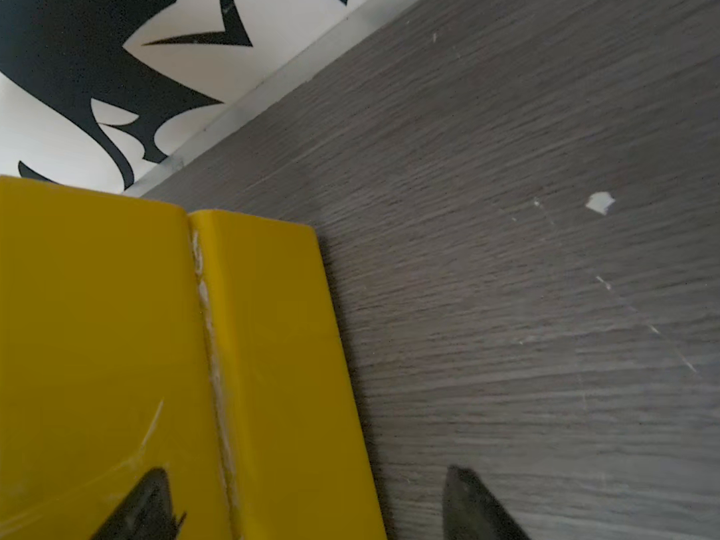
Question: I want the depth gap: how far behind the point at (228,451) is the point at (377,494)?
[1] 1.6 cm
[2] 2.9 cm
[3] 5.2 cm
[4] 9.3 cm
Answer: [3]

Question: Compute the depth of the point at (702,374) in camera coordinates.
[1] 5.0 cm
[2] 14.0 cm
[3] 8.4 cm
Answer: [2]

Question: Which is closest to the camera between the point at (0,359) and the point at (461,155)?
[1] the point at (0,359)
[2] the point at (461,155)
Answer: [1]

Question: How far away from the viewer does the point at (327,427) sit?
[1] 4.8 cm
[2] 9.5 cm
[3] 19.0 cm
Answer: [3]

Question: distance from camera to the point at (334,293)?
[1] 23.1 cm
[2] 45.0 cm
[3] 11.9 cm
[4] 87.6 cm
Answer: [1]

Question: Distance from the point at (461,155) to the point at (702,374)?
[1] 20.3 cm
[2] 10.5 cm
Answer: [2]

